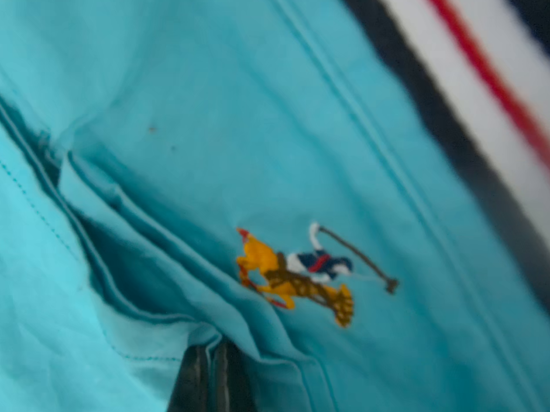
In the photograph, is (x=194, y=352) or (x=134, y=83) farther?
(x=194, y=352)

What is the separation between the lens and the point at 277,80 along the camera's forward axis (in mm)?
64

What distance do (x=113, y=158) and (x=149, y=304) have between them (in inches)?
1.69

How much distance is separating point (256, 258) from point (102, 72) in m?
0.061

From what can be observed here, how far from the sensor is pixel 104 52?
63mm

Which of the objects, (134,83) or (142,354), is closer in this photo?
(134,83)

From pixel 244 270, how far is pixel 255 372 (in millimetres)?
30

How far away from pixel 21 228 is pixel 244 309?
0.248 ft

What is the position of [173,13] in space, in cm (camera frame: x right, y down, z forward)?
(-2.2, -3.9, 6.0)

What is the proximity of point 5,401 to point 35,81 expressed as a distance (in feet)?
0.390

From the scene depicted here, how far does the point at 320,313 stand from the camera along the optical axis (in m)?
0.085

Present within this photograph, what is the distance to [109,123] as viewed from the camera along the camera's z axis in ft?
0.229

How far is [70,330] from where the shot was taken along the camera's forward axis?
0.092m

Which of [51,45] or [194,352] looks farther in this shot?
[194,352]

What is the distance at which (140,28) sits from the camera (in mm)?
61

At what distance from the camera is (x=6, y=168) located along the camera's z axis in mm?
73

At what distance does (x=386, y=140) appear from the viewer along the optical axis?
0.219 ft

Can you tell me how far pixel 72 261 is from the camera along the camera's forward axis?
8.0cm

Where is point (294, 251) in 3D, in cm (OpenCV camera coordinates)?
(0.4, 1.1, 8.1)

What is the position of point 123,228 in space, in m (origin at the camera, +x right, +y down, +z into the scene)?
(-0.044, 0.006, 0.078)

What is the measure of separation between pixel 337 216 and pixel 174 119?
4.6cm
